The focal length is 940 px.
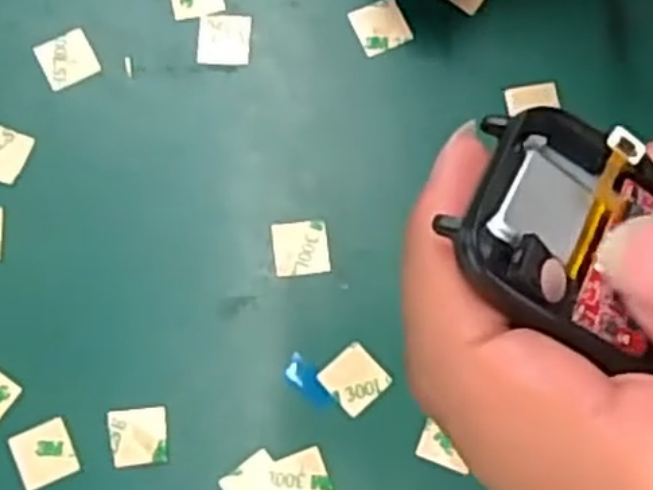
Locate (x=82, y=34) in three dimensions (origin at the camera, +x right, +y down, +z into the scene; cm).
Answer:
(-7.3, -6.3, 28.4)

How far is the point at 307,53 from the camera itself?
281 mm

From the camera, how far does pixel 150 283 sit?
269 mm

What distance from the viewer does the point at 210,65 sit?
0.923ft

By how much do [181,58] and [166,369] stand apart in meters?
0.092

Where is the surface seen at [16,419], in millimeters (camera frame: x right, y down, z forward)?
(-85, 48, 261)

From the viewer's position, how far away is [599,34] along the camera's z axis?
0.283 meters

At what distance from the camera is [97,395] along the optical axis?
26.2cm

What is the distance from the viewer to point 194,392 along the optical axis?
26.2 centimetres

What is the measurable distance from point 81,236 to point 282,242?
5.8 cm

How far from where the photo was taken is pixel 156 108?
11.00 inches

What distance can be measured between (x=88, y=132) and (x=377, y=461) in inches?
4.98

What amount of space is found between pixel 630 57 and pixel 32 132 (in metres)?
0.180

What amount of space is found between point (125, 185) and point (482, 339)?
0.158 metres

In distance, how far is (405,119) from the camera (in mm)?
277

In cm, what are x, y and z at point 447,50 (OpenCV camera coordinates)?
(3.7, -5.9, 28.2)

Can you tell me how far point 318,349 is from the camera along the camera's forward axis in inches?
10.37

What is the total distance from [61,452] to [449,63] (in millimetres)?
157
